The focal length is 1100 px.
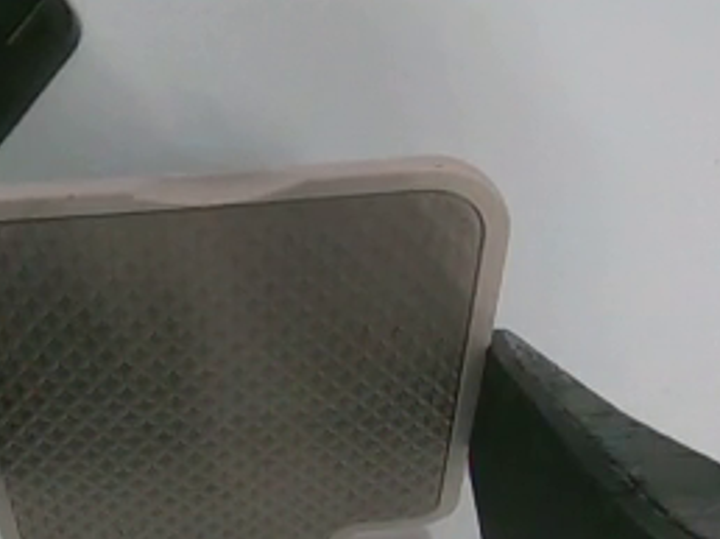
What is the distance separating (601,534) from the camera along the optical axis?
3.78 inches

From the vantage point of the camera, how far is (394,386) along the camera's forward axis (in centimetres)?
13.2

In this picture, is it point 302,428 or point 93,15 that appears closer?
point 302,428

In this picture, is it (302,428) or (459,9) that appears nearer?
(302,428)

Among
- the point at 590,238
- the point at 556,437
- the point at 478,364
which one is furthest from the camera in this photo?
the point at 590,238

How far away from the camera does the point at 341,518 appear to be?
5.82 inches

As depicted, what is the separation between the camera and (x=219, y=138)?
0.800 feet

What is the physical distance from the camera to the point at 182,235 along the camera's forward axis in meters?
0.114

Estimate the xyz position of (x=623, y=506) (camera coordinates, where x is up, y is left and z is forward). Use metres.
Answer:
(-0.019, -0.021, 0.091)

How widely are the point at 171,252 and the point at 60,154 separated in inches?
5.43

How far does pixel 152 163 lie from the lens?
242 mm

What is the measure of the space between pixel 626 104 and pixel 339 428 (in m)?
0.139

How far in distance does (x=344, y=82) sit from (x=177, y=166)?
0.138 ft

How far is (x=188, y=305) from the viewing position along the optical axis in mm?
120

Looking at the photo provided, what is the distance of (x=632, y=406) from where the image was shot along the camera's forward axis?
23.6cm

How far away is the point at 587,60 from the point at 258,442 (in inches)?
5.76

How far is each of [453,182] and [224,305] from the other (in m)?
0.028

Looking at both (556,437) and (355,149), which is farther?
(355,149)

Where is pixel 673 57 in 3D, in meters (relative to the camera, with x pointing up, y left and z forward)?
(0.047, -0.069, 0.250)

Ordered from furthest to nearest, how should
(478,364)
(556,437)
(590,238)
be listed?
(590,238)
(478,364)
(556,437)

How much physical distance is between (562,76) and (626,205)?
0.032 meters

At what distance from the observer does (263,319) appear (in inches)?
4.84

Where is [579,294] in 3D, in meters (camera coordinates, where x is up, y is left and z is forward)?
(-0.005, -0.046, 0.240)
